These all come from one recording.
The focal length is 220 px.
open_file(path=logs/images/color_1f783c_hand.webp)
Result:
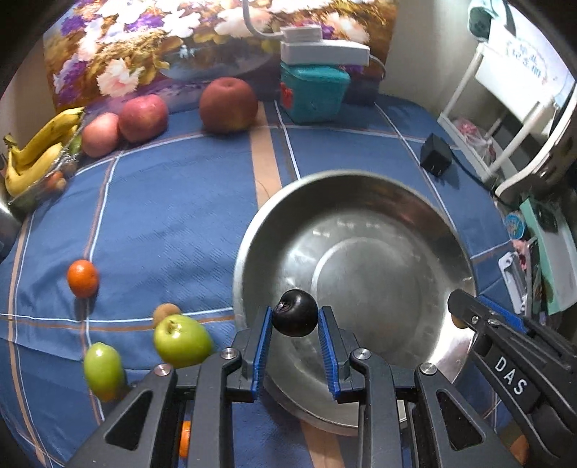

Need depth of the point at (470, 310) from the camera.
Around 4.1 inches.
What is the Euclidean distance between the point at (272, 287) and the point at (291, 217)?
Around 2.4 inches.
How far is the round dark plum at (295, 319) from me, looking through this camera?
Around 4.5 inches.
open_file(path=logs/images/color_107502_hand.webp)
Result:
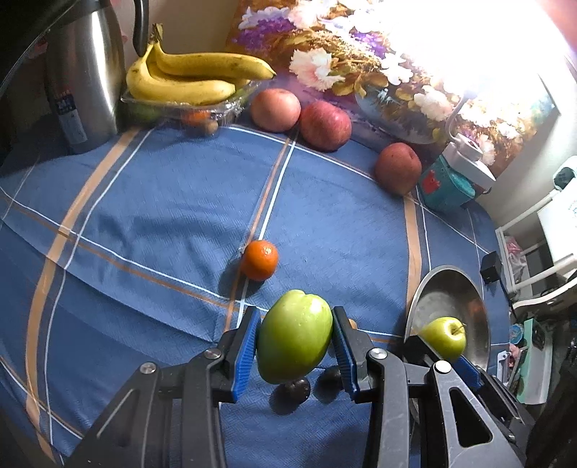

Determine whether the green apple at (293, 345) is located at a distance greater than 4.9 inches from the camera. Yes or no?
No.
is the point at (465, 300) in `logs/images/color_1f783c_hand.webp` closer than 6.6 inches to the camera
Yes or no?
Yes.
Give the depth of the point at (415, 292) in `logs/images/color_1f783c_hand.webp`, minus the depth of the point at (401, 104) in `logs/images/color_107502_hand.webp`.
-2.9 inches.
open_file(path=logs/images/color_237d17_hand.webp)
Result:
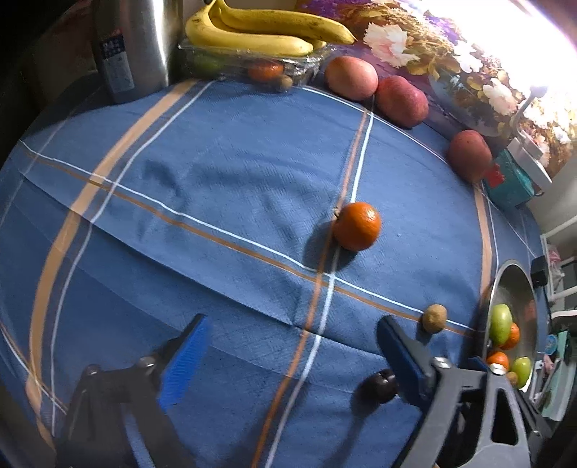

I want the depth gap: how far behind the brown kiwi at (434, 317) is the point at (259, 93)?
Around 2.2 inches.
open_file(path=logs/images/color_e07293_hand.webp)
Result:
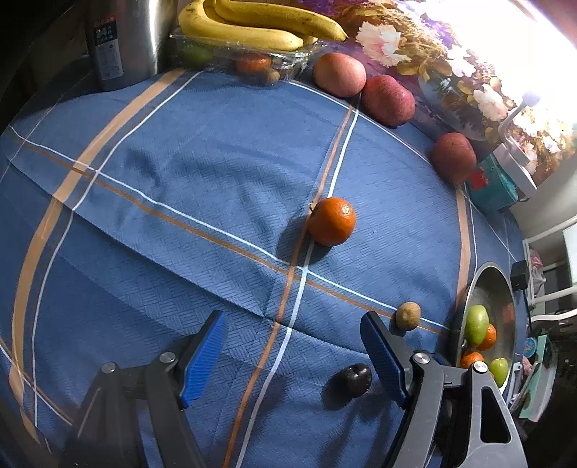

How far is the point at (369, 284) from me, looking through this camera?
Around 6.9 inches.
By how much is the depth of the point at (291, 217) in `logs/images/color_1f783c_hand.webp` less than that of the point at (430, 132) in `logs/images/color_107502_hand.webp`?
4.0 inches.
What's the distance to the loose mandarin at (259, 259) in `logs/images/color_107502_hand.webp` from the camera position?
Around 7.2 inches.
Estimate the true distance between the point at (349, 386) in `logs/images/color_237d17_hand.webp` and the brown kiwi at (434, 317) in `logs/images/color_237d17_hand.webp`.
Around 3.5 inches.
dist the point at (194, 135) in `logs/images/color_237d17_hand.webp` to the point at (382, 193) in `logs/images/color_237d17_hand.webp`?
Around 7.4 inches.
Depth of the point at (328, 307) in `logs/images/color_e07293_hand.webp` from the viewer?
Around 6.2 inches.
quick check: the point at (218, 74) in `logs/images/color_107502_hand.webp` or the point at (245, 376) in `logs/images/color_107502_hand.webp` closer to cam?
The point at (245, 376) in `logs/images/color_107502_hand.webp`.
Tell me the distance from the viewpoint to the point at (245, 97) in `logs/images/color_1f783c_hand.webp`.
Around 8.4 inches.
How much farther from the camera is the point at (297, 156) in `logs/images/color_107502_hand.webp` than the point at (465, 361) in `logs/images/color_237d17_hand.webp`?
4.8 inches.
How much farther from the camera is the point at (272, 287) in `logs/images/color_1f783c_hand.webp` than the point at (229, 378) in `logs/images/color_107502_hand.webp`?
4.2 inches.
